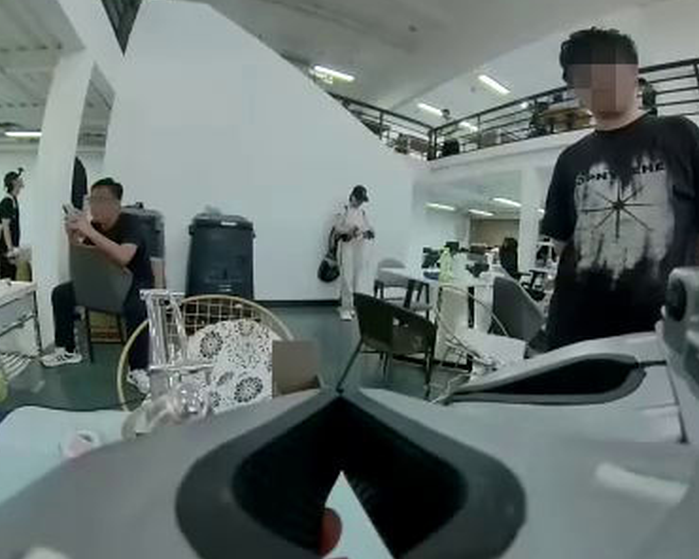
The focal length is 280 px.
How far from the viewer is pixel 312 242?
3.199m

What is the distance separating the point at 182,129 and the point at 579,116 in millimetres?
5360

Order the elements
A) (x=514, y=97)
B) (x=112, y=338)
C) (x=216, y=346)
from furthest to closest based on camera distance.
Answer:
(x=514, y=97)
(x=112, y=338)
(x=216, y=346)

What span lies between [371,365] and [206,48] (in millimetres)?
3578

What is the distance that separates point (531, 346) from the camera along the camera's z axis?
1435mm

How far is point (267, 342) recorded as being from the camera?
3.021ft

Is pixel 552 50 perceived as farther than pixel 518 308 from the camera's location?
Yes

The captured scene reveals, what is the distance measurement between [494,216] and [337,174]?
3.776 metres

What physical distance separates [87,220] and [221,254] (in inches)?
44.03

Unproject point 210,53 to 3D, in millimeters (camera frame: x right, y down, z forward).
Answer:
(-1490, -2411, 2313)

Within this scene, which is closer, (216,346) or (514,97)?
(216,346)

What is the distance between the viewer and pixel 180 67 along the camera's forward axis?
87.09 inches

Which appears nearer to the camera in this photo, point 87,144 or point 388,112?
point 87,144

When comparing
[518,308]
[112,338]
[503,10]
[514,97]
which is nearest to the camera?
[518,308]

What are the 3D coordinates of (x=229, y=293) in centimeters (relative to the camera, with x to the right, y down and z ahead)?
(-101.8, 13.3, 231.9)

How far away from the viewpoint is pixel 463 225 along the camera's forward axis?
18.410ft

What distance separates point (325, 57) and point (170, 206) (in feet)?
14.558

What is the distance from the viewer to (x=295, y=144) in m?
2.907

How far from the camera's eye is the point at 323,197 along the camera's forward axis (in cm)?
317.3

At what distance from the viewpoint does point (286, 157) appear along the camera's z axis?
2883 mm

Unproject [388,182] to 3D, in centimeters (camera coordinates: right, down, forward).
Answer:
(51.5, -126.6, 357.1)

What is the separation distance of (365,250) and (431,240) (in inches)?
100.31

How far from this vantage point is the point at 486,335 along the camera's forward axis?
1.457 m
